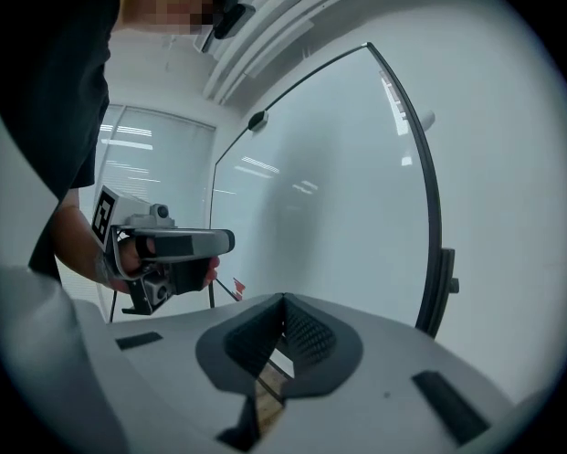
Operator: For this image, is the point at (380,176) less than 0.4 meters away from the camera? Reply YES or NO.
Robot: YES
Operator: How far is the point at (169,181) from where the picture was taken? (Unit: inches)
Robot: Somewhere near 42.3 inches.
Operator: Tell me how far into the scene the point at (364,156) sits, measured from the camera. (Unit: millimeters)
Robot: Looks like 232 millimeters.
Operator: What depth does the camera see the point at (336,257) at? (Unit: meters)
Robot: Maybe 0.276 meters.
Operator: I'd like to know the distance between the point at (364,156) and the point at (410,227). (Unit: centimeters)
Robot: Roughly 15.6 centimeters.
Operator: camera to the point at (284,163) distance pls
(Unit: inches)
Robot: Depth: 16.0 inches.
